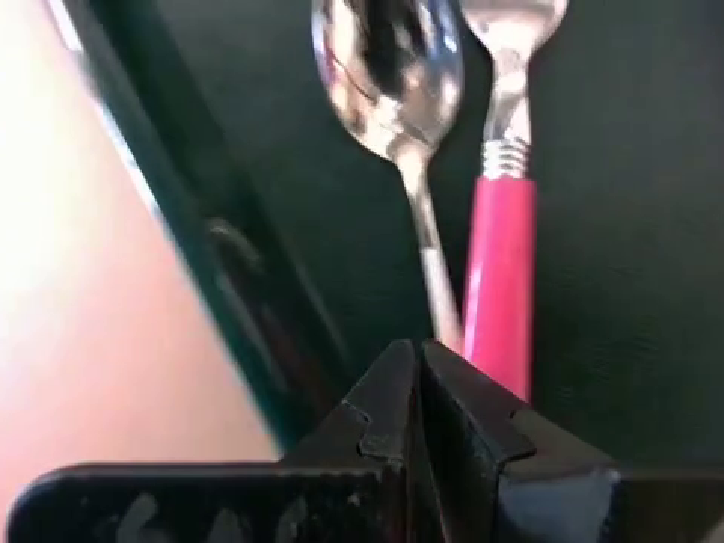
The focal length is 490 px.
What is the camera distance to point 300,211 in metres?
0.140

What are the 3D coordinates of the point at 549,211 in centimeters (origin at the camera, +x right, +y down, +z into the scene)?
(4.9, -1.6, 12.7)

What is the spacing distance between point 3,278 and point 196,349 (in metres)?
0.073

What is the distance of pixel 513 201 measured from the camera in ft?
0.401

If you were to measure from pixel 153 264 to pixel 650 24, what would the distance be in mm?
153

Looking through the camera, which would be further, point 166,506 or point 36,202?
point 36,202

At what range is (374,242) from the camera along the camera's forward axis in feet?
0.448

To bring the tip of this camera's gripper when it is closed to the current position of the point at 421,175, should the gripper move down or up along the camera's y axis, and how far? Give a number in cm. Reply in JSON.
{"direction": "up", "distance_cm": 4.6}

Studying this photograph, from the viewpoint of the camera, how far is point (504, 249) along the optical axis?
0.120m

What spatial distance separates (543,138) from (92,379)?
154 millimetres

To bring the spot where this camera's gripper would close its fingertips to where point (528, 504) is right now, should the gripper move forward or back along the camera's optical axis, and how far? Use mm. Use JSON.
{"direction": "back", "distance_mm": 60}

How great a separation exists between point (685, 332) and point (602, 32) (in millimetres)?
80

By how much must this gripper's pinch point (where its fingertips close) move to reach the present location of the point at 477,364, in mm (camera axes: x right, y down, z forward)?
(16, 3, 10)

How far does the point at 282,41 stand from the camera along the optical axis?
14.0cm

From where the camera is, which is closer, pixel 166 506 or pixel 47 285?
pixel 166 506

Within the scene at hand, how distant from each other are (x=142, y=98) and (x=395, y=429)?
0.419ft

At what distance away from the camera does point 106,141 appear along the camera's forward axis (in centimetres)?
15.4

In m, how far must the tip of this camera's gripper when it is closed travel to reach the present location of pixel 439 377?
0.025

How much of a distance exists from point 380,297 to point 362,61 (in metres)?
0.064

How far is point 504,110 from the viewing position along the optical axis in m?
0.127

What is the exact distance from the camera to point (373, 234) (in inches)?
5.38

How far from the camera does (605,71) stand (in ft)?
0.405

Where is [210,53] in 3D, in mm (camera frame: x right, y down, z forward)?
(-45, -64, 144)

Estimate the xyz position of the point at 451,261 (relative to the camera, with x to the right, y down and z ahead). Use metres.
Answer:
(0.024, -0.003, 0.133)
